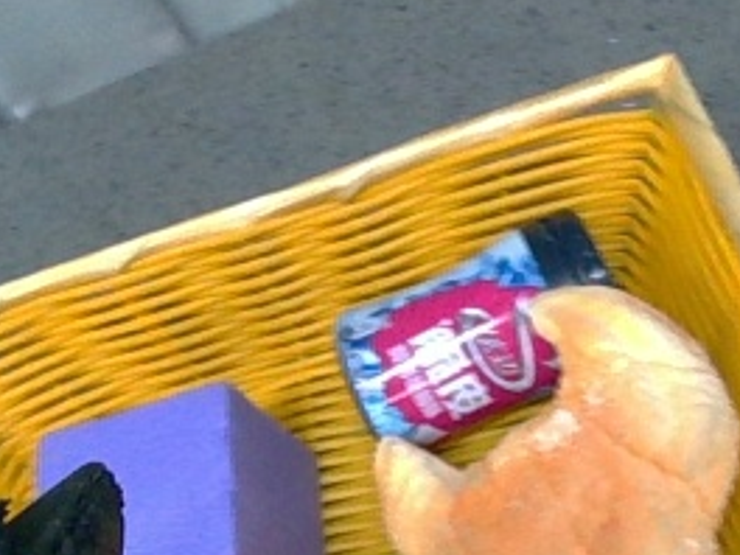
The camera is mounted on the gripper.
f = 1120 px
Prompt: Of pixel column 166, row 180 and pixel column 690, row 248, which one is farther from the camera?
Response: pixel column 166, row 180

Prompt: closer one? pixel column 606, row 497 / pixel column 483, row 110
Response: pixel column 606, row 497

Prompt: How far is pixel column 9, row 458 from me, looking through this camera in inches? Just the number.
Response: 14.9

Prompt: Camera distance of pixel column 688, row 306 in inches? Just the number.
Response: 11.8

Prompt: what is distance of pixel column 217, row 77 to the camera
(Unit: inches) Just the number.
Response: 18.1

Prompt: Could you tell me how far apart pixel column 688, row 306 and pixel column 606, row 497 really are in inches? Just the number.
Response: 2.8

